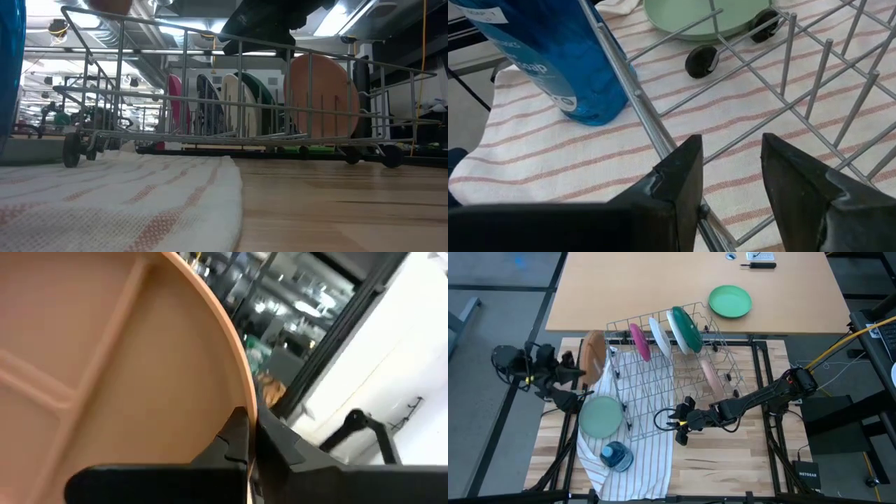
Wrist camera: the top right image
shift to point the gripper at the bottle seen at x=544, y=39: left 15.2 centimeters, up 2.6 centimeters
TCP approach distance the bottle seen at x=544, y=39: 13.4 centimeters
